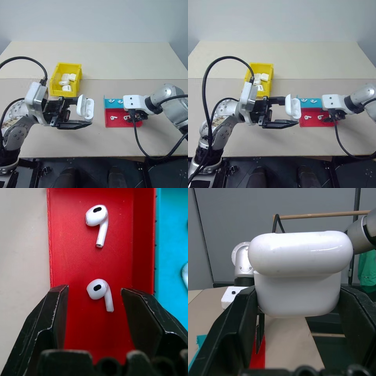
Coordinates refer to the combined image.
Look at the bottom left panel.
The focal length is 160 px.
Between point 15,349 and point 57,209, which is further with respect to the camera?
point 57,209

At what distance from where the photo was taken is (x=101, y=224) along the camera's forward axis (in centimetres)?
12.8

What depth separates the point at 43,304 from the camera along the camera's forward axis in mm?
69

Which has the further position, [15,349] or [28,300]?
[28,300]

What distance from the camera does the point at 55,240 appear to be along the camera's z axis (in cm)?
12.5

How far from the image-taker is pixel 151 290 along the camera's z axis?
115 millimetres

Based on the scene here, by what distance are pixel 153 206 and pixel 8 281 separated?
122 millimetres

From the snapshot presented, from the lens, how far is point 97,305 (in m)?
0.132

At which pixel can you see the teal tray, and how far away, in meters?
(172,246), 0.143 meters

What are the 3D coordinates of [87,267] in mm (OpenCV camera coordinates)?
(-5, -12, 132)

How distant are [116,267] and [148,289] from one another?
0.034 m

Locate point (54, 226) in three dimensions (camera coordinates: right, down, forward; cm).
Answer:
(-3.2, -4.5, 12.4)

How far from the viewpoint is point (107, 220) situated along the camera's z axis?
0.422 ft

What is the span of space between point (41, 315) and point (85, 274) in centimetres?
7.1

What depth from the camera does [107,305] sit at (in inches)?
5.08

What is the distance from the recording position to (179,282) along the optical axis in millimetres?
147

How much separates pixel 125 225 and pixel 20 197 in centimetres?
8.9

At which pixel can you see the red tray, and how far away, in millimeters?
(75, 266), 129 millimeters
